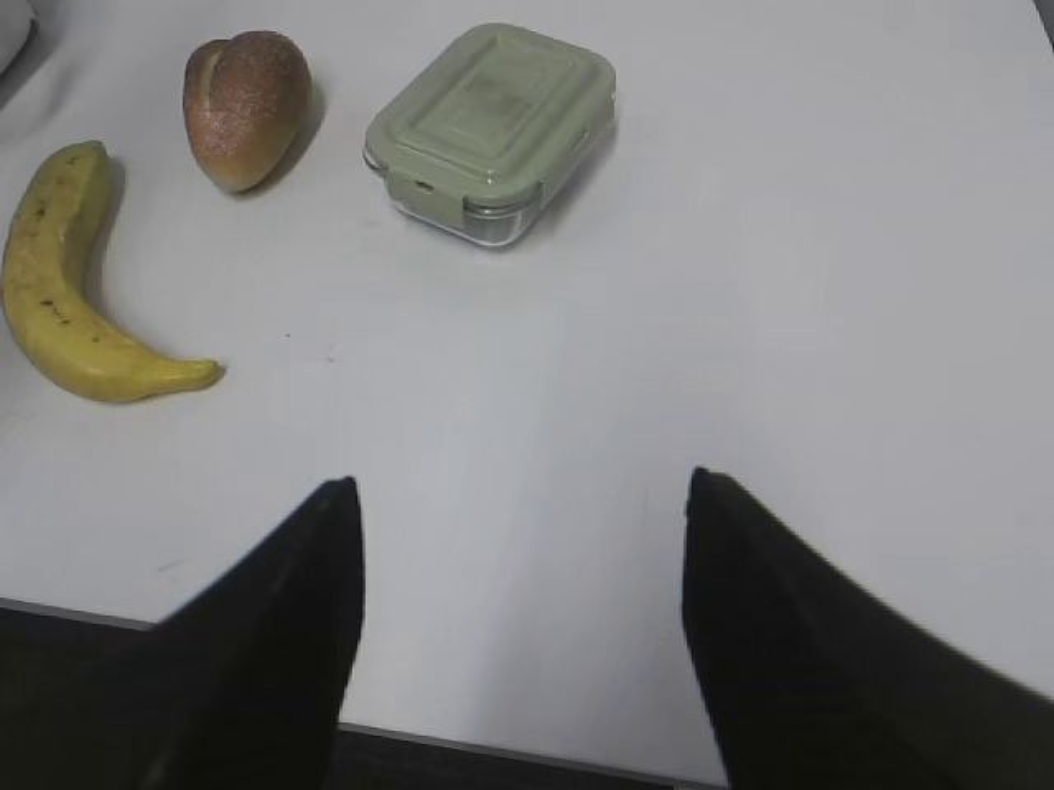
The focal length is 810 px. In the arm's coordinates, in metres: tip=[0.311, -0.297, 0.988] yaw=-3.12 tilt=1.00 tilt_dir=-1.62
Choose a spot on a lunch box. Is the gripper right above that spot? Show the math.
Lunch box: pixel (491, 127)
Going straight down, the gripper lands at: (452, 753)
Error right in the image: about 0.008 m
Error up in the image: about 0.297 m
Image right, in the arm's axes = (cos(yaw), sin(yaw)) = (cos(-3.12), sin(-3.12)) = (-1.000, -0.022)
Image up, in the arm's axes = (-sin(yaw), cos(yaw)) = (0.022, -1.000)
Move = error right * image right + error up * image up = 0.008 * (-1.000, -0.022) + 0.297 * (0.022, -1.000) = (-0.001, -0.297) m
Goal = tip + move = (0.311, -0.297) + (-0.001, -0.297) = (0.310, -0.594) m
Length of the move = sqrt((-0.001)^2 + (-0.297)^2) = 0.297 m
Lined up (within 0.02 m)? 0.297 >= 0.02, so no
